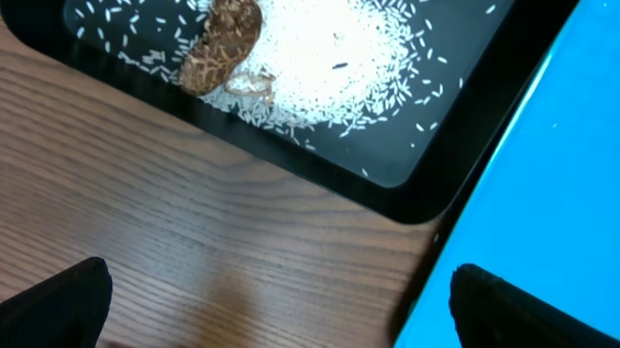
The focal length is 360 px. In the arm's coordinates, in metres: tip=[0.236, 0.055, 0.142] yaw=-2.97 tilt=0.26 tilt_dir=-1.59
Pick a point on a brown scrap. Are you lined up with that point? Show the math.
Brown scrap: at (222, 42)
Spot straight below the gripper: (271, 165)
Offset right in the image ≈ -0.028 m
Offset up in the image ≈ 0.072 m
Image right, in the arm's axes = (cos(yaw), sin(yaw)) = (cos(-2.97), sin(-2.97)) = (-0.985, -0.171)
Image up, in the arm's axes = (-sin(yaw), cos(yaw)) = (0.171, -0.985)
Move = offset right × image right + offset up × image up = -0.028 × (-0.985, -0.171) + 0.072 × (0.171, -0.985) = (0.040, -0.066) m
Target = tip + move = (0.236, 0.055) + (0.040, -0.066) = (0.276, -0.011) m
Distance to move = √(0.040² + (-0.066)²) = 0.077 m
Lined up (within 0.02 m)? 0.077 ≥ 0.02, so no
